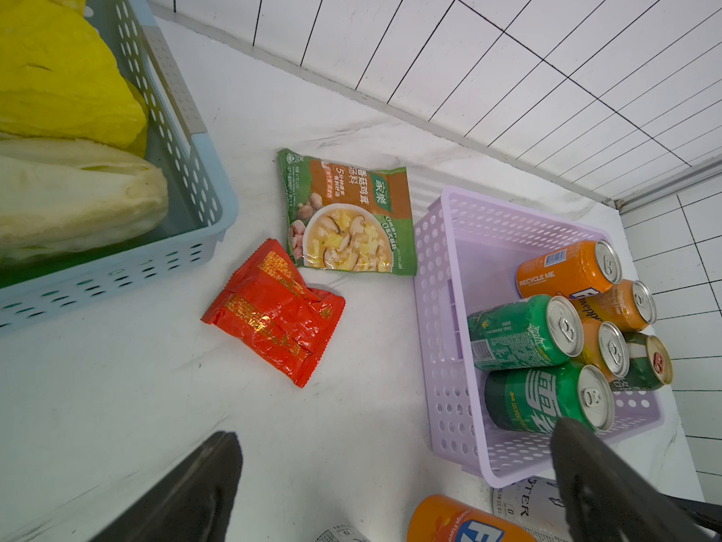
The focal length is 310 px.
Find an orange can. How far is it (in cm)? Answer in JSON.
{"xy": [578, 271], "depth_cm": 37.6}
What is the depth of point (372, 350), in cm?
31.8
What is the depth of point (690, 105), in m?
0.49
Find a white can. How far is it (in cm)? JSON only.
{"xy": [528, 504], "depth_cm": 29.9}
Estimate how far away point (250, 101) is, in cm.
33.0
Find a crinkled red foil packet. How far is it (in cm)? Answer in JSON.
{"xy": [283, 315], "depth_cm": 26.2}
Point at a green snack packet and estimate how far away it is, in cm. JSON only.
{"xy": [348, 205], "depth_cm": 33.6}
